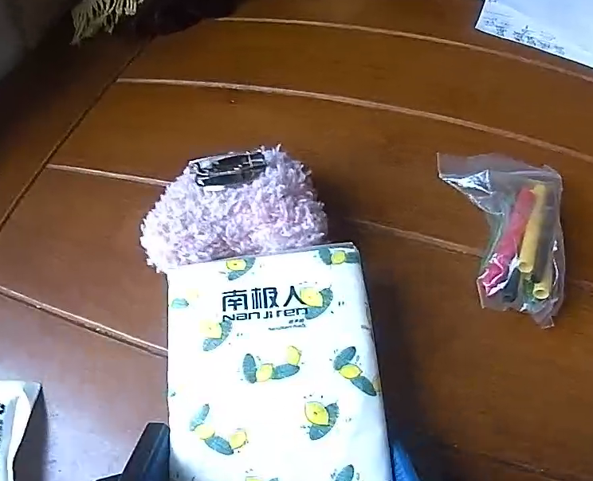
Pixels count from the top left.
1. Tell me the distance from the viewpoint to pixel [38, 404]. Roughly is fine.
14 centimeters
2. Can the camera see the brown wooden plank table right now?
yes
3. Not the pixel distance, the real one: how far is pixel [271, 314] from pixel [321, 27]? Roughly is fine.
18 centimeters
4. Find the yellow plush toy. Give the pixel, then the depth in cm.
The camera can't see the yellow plush toy from here.
